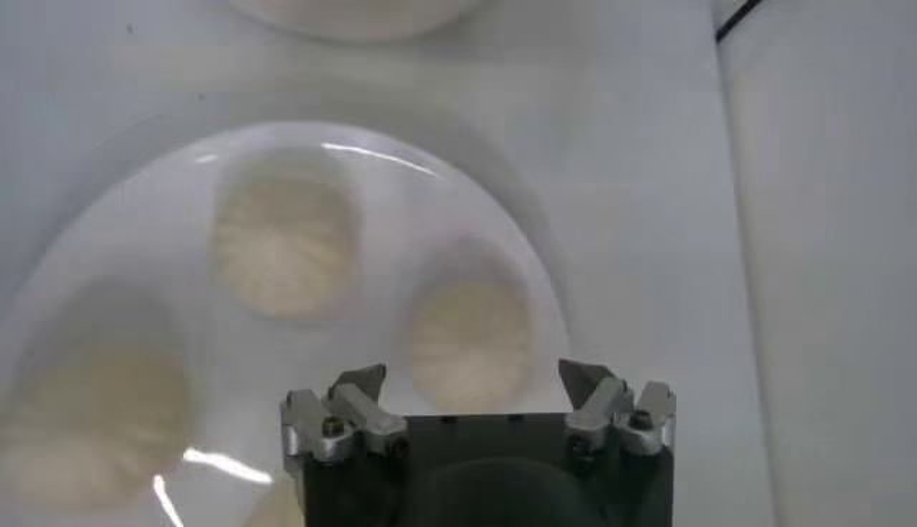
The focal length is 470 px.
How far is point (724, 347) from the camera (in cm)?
35.5
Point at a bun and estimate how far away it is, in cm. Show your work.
Location: (472, 342)
Endpoints: (411, 345), (530, 345)
Apparent size = 530 - 411 = 119 px
Real size ~ 7.8 cm
Depth = focal length * real size / apparent size = 470 * 7.8 / 119 = 30.8 cm
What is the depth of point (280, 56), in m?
0.316
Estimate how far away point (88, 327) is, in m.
0.258
